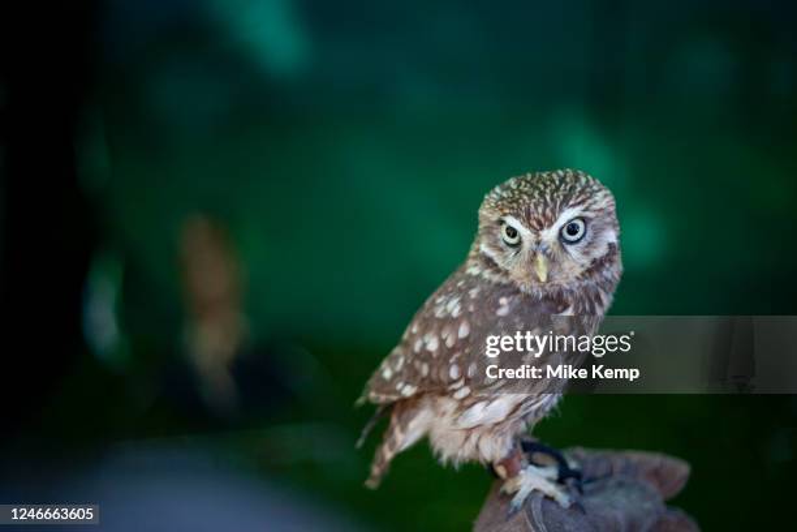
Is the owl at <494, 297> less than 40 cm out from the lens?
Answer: no
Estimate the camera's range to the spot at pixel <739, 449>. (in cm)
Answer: 71 cm
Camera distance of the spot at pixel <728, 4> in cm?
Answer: 70 cm
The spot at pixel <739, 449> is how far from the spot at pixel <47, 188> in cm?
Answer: 47 cm
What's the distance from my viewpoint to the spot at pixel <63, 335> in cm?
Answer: 75 cm
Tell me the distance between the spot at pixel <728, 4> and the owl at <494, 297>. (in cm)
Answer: 25 cm
